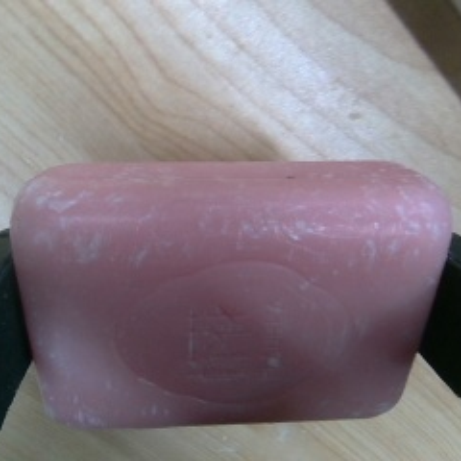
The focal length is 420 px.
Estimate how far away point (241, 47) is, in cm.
11.4
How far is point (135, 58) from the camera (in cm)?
11.1
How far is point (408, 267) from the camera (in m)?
0.069
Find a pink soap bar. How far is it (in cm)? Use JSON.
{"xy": [229, 281], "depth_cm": 6.7}
